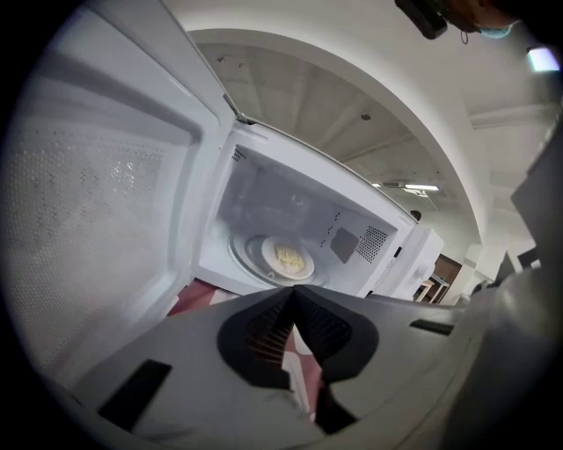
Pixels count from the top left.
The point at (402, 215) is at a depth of 18.6 centimeters.
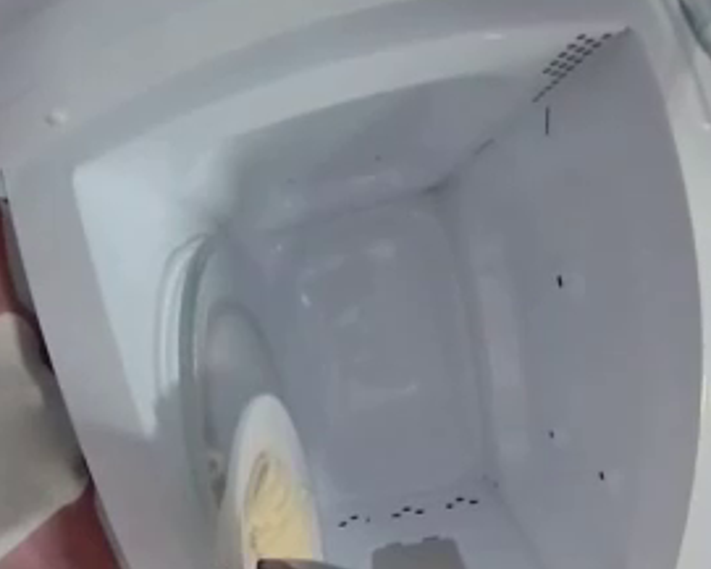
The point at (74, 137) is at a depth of 9.1 centimeters.
